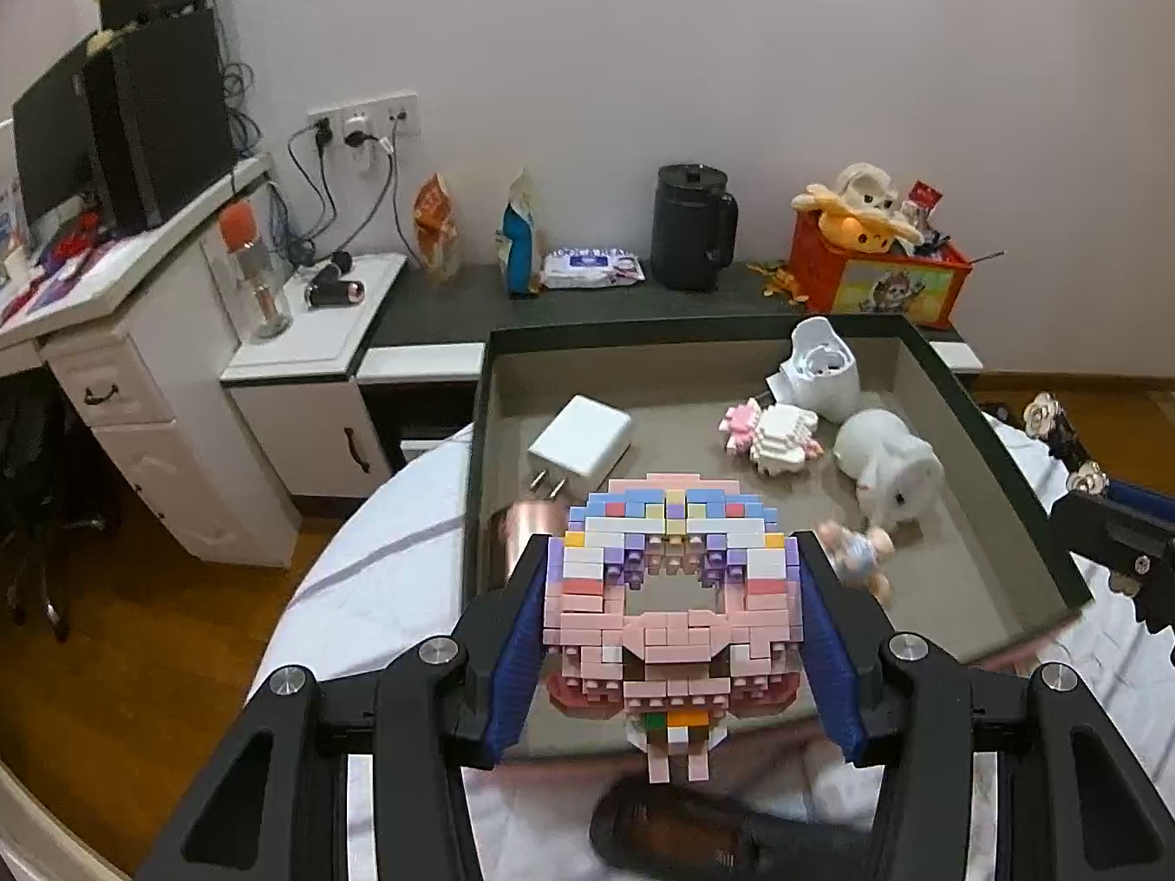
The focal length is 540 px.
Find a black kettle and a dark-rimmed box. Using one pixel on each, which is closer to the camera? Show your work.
Black kettle: at (691, 238), depth ≈ 95.0 cm
Dark-rimmed box: at (1010, 480), depth ≈ 25.1 cm
Compare the depths: 25.1 < 95.0
Answer: dark-rimmed box
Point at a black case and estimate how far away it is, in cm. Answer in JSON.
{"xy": [724, 845], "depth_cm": 15.8}
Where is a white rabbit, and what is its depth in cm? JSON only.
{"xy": [893, 476], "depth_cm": 25.2}
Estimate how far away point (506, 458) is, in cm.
29.8
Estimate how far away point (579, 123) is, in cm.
90.6
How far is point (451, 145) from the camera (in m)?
0.896
